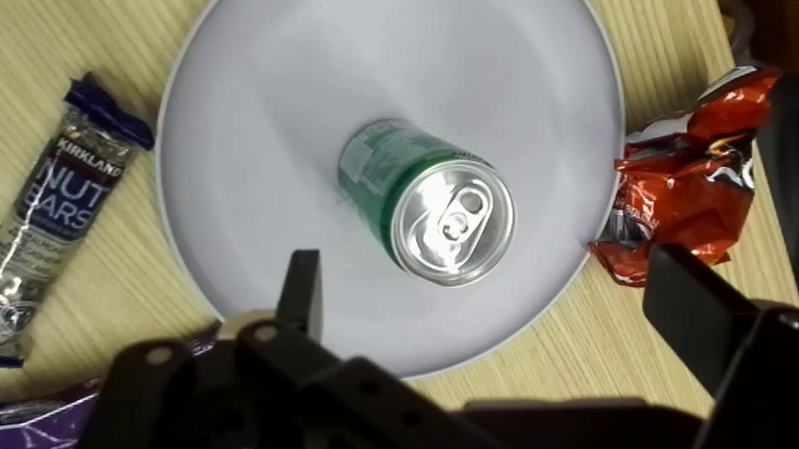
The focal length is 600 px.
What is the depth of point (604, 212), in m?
0.370
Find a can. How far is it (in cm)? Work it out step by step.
Position in the image: (429, 195)
Edge pixels: (395, 261), (451, 144)
Size in the image = sqrt((451 - 395)**2 + (261 - 144)**2) = 130 px
Physical size ~ 5.3 cm
Depth = focal length * physical size / size in the image = 600 * 5.3 / 130 = 24.5 cm
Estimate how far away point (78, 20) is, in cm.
28.3
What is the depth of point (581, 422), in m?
0.089
